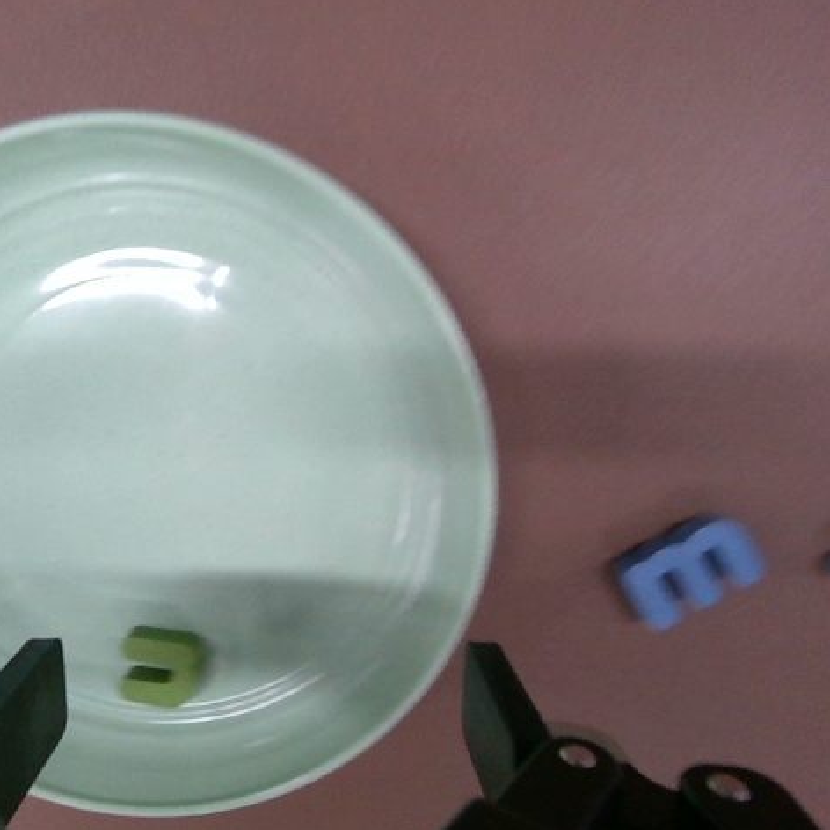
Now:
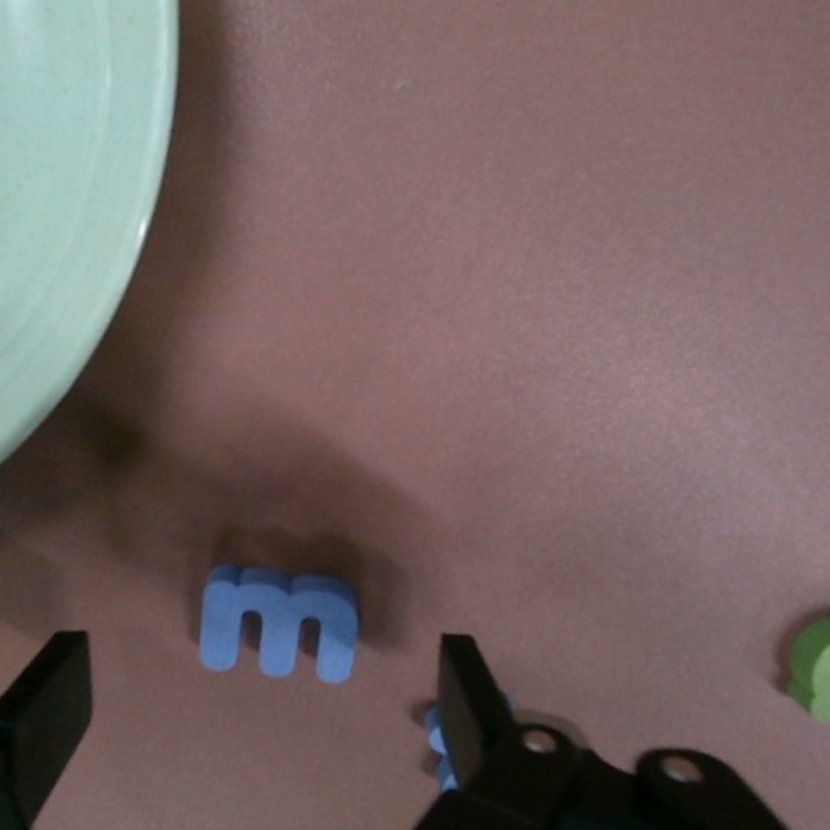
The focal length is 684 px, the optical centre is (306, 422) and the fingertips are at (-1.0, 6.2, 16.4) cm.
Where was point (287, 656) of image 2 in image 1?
[710, 585]
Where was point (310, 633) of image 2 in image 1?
[715, 560]
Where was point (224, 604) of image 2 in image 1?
[640, 581]
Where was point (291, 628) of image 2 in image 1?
[699, 565]
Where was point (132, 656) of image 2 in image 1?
[599, 658]
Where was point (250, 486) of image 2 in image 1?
[601, 496]
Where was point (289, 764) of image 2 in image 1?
[763, 659]
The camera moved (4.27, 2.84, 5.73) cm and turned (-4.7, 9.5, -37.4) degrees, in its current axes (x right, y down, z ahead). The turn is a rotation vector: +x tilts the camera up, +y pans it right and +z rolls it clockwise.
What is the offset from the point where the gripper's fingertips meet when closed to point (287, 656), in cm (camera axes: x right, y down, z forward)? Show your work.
In image 1: (710, 585)
Lens distortion: small
Corrected for the turn = (710, 585) rotated by (4.7, -9.5, 37.4) degrees = (424, 680)
Shift in x = 424 − 287 = 137 px
Pixels from centre = 424 − 306 = 118 px
Depth = (focal length × move right − pixels from centre × move ahead) ÷ shift = (684 × 4.27 − 118 × 5.73) ÷ 137 = (2920.68 − 676.14) ÷ 137 = 2244.54 ÷ 137 = 16.4 cm
Right of the camera = (x − centre x) × depth ÷ focal length = (287 − 306) × 16.4 ÷ 684 = -0.5 cm
Down from the camera = (y − centre y) × depth ÷ focal length = (656 − 422) × 16.4 ÷ 684 = 5.6 cm
Offset = (right, down, depth) − fingertips = (-0.5, 5.6, 16.4) − (-1.0, 6.2, 16.4) = (0.5, -0.6, 0.0) cm
Between the fingers? yes
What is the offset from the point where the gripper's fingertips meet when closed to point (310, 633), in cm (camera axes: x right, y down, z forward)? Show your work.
In image 1: (715, 560)
Lens distortion: small
Corrected for the turn = (715, 560) rotated by (4.7, -9.5, 37.4) degrees = (441, 665)
Shift in x = 441 − 310 = 131 px
Pixels from centre = 441 − 306 = 135 px
Depth = (focal length × move right − pixels from centre × move ahead) ÷ shift = (684 × 4.27 − 135 × 5.73) ÷ 131 = (2920.68 − 773.55) ÷ 131 = 2147.13 ÷ 131 = 16.4 cm
Right of the camera = (x − centre x) × depth ÷ focal length = (310 − 306) × 16.4 ÷ 684 = 0.1 cm
Down from the camera = (y − centre y) × depth ÷ focal length = (633 − 422) × 16.4 ÷ 684 = 5.1 cm
Offset = (right, down, depth) − fingertips = (0.1, 5.1, 16.4) − (-1.0, 6.2, 16.4) = (1.1, -1.1, 0.0) cm
Between the fingers? maybe
